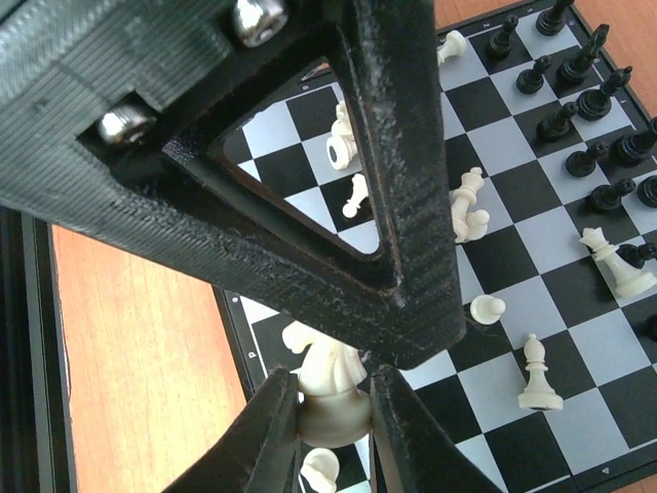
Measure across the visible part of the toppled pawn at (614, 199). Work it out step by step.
Actual size ≈ 1.5 cm
Edge pixels: (609, 184), (617, 209)
Size in the image = √((617 - 609)² + (209 - 184)²) = 26 px
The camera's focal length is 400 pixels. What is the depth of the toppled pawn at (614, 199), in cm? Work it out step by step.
Distance = focal length · actual size / size in the image = 400 · 1.5 / 26 = 23.1 cm
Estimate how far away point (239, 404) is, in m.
0.228
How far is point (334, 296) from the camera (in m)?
0.067
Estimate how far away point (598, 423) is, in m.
0.203
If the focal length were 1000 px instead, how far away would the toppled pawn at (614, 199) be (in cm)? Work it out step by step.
Distance = focal length · actual size / size in the image = 1000 · 1.5 / 26 = 57.7 cm
